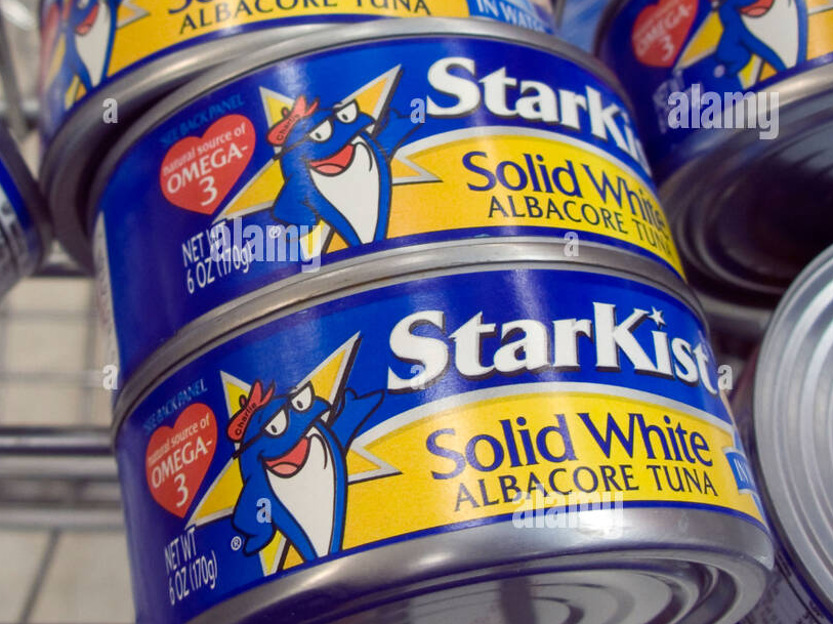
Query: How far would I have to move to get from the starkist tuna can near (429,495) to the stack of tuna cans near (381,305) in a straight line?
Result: ~2.6 cm
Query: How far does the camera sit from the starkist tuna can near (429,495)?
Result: ~19.0 cm
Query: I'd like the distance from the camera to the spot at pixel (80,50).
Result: ~23.6 cm
